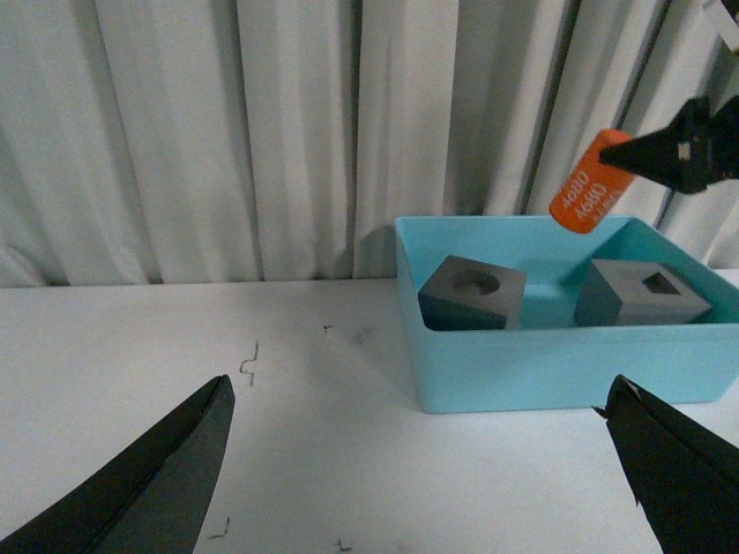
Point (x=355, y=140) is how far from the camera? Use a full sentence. The camera is separated from point (x=355, y=140) by 0.533m.
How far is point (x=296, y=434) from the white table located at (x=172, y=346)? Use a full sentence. The Euclidean distance from point (x=296, y=434) to the white table located at (x=172, y=346) measures 0.199m.
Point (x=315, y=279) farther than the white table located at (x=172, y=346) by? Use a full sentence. Relative to the white table located at (x=172, y=346), point (x=315, y=279) is further back by 0.126m.
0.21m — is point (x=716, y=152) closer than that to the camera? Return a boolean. false
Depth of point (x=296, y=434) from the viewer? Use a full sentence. Looking through the camera, point (x=296, y=434) is about 0.415m away.
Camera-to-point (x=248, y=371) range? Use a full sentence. The distance from the camera to point (x=248, y=371) comes out to 0.486m.
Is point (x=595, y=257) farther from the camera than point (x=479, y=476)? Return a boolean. true
